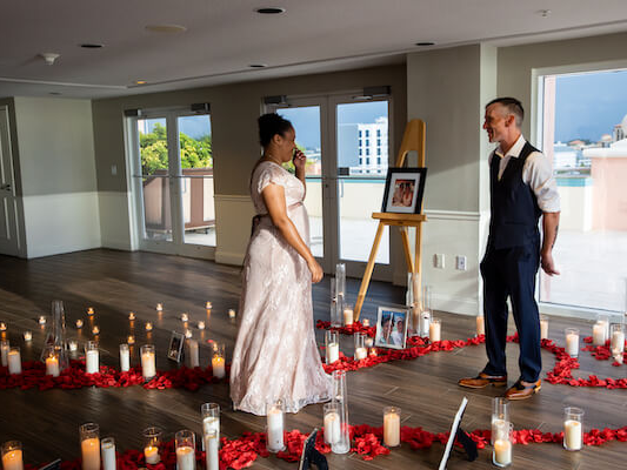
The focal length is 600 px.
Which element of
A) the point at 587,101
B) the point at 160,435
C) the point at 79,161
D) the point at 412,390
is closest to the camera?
the point at 160,435

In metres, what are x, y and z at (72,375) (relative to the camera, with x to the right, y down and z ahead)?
(-1.62, 0.94, 4.06)

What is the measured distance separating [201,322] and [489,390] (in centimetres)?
240

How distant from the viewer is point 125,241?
31.4ft

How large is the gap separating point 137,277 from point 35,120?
3.37 m

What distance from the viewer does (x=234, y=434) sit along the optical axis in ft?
10.3

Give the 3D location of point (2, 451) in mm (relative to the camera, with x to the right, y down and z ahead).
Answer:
(-1334, 932, 2599)

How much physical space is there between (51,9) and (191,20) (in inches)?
34.5

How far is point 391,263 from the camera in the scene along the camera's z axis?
6.76m

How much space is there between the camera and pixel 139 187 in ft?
30.8

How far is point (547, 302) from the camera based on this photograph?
5.46m

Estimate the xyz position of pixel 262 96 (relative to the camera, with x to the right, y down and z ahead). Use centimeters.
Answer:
(-63, -173, 754)

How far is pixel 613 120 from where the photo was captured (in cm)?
496

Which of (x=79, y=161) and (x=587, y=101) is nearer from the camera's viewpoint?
(x=587, y=101)

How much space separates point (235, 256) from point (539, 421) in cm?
544

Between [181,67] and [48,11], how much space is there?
2546 mm

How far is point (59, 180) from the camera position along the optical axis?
937 cm

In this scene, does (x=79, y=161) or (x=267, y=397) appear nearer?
(x=267, y=397)

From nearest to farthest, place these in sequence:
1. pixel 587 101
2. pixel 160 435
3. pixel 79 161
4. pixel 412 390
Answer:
pixel 160 435, pixel 412 390, pixel 587 101, pixel 79 161

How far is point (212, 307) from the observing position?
5857mm

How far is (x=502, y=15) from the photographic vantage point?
13.5 ft

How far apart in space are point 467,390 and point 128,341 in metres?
2.66

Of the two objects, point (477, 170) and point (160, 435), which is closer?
point (160, 435)
